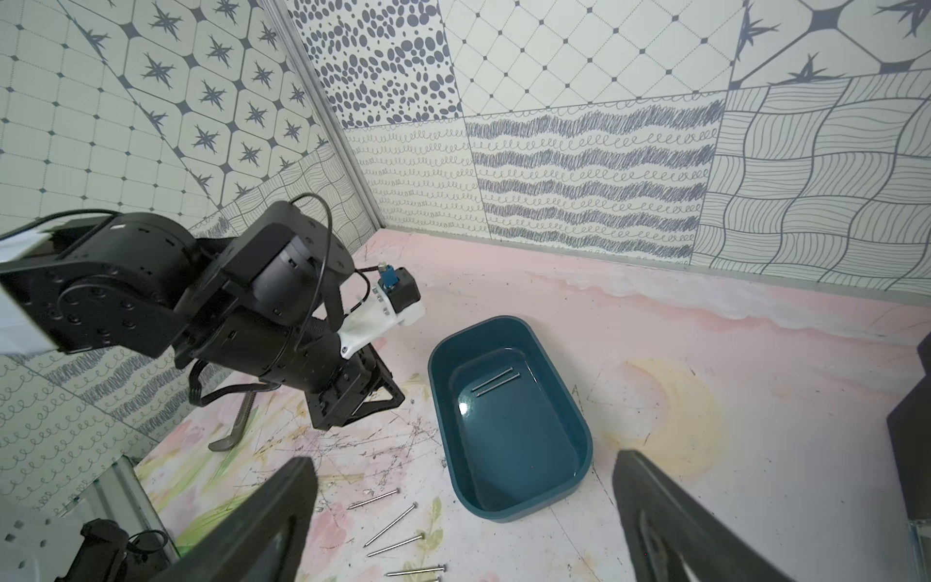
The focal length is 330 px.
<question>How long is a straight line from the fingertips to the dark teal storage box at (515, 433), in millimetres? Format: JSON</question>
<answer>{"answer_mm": 384}</answer>
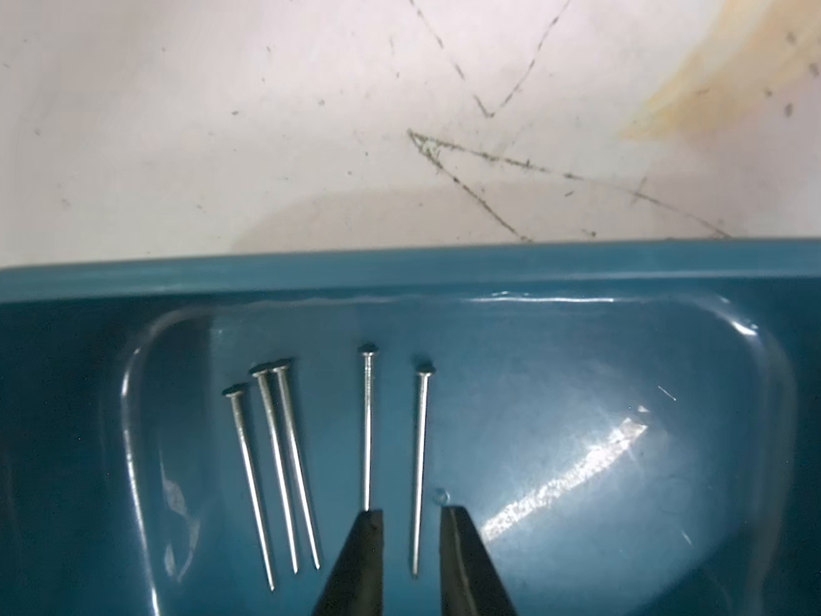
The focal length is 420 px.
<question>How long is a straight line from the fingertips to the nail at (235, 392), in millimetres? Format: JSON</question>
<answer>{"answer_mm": 75}</answer>
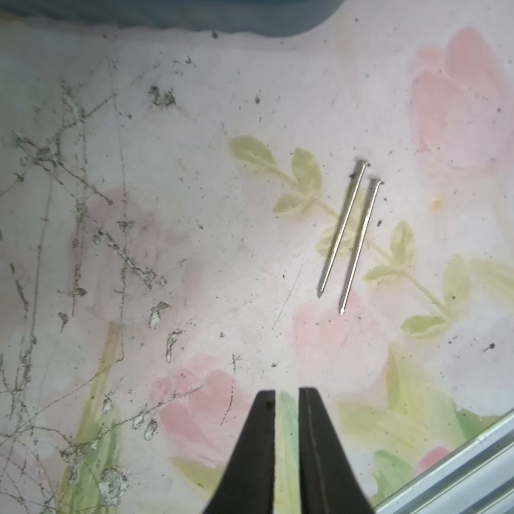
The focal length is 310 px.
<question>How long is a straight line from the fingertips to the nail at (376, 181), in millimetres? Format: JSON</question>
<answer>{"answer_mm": 115}</answer>
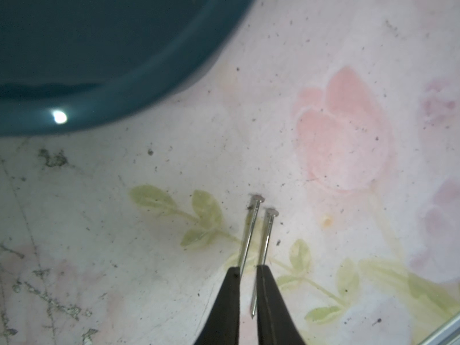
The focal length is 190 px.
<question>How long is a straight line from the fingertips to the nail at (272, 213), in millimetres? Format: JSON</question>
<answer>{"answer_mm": 33}</answer>
